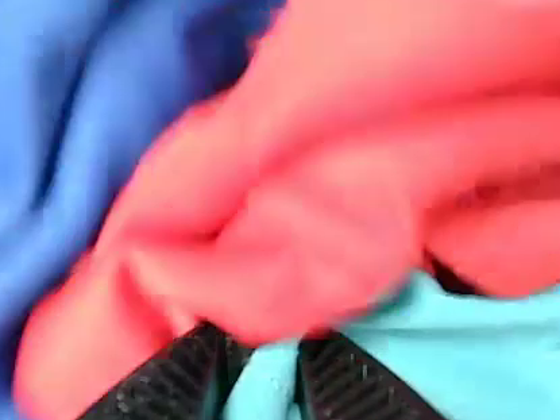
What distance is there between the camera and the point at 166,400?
10.1cm

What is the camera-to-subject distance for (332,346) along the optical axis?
11.9cm

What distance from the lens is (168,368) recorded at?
4.35 inches

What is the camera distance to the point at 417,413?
0.094 m

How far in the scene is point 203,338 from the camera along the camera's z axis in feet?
0.400
